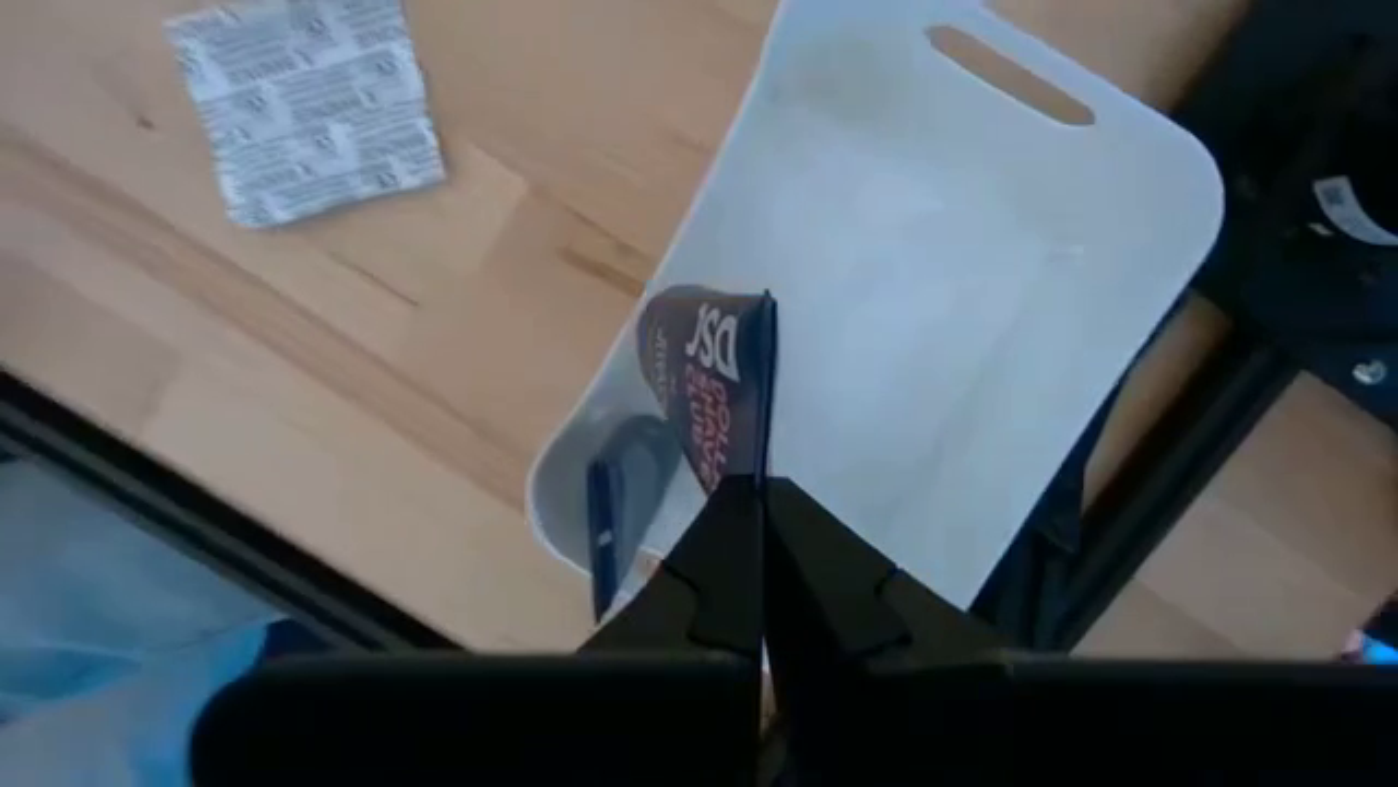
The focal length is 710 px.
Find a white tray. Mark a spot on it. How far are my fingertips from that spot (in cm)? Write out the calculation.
Where the fingertips would meet: at (764, 512), depth: about 10.9 cm
White tray: at (973, 239), depth: about 27.3 cm
Ahead = object depth - fingertip depth = 27.3 - 10.9 = 16.4 cm
Right of the fingertips: about 9.6 cm
Down from the fingertips: about -7.7 cm
Total distance = sqrt(ahead^2 + right^2 + down^2) = sqrt(16.4^2 + 9.6^2 + (-7.7)^2) = 20.5 cm
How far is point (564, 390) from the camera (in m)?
0.29
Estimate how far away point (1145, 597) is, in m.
0.30
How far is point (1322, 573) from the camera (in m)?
0.30
